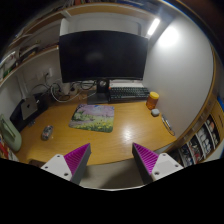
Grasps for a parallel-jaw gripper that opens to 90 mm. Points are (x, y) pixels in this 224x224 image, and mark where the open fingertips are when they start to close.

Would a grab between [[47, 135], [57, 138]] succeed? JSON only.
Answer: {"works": false, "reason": "finger_hits_object"}

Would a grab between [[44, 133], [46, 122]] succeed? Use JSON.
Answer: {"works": false, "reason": "finger_hits_object"}

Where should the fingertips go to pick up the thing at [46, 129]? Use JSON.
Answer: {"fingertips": [[41, 134], [51, 136]]}

